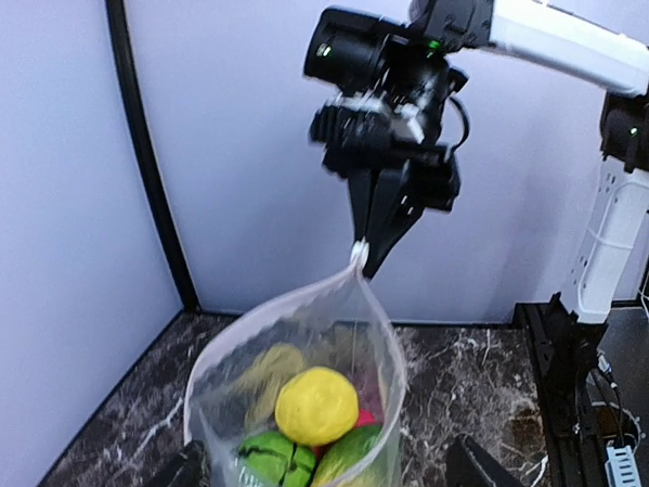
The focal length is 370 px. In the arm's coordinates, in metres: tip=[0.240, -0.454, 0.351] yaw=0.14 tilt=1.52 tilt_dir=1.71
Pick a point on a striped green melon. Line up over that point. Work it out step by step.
Striped green melon: at (275, 461)
Spot straight below the gripper: below the image
Offset right in the image ≈ -0.067 m
Offset up in the image ≈ 0.113 m
Image right, in the arm's axes = (cos(yaw), sin(yaw)) = (cos(0.14), sin(0.14)) = (0.990, 0.140)
Image up, in the arm's axes = (-sin(yaw), cos(yaw)) = (-0.140, 0.990)
Move = offset right * image right + offset up * image up = -0.067 * (0.990, 0.140) + 0.113 * (-0.140, 0.990) = (-0.082, 0.102) m
Target = tip + move = (0.240, -0.454) + (-0.082, 0.102) = (0.158, -0.352) m
Length of the move = sqrt((-0.082)^2 + 0.102^2) = 0.131 m
Lined up before the move (within 0.02 m)? 0.131 >= 0.02, so no
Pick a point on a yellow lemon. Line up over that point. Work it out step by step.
Yellow lemon: at (317, 406)
Spot straight below the gripper: below the image
Offset right in the image ≈ -0.027 m
Offset up in the image ≈ 0.149 m
Image right, in the arm's axes = (cos(yaw), sin(yaw)) = (cos(0.14), sin(0.14)) = (0.990, 0.140)
Image up, in the arm's axes = (-sin(yaw), cos(yaw)) = (-0.140, 0.990)
Move = offset right * image right + offset up * image up = -0.027 * (0.990, 0.140) + 0.149 * (-0.140, 0.990) = (-0.048, 0.144) m
Target = tip + move = (0.240, -0.454) + (-0.048, 0.144) = (0.192, -0.310) m
Length of the move = sqrt((-0.048)^2 + 0.144^2) = 0.152 m
Lined up before the move (within 0.02 m)? 0.152 >= 0.02, so no
